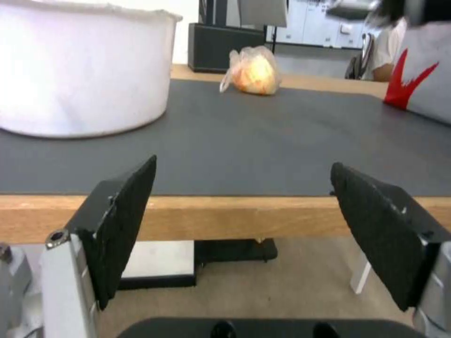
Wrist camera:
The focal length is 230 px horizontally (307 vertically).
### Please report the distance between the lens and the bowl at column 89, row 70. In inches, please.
8.3

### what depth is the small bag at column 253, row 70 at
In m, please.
0.447

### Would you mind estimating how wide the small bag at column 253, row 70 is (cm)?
10.1

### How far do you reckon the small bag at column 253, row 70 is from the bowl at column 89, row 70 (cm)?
30.8

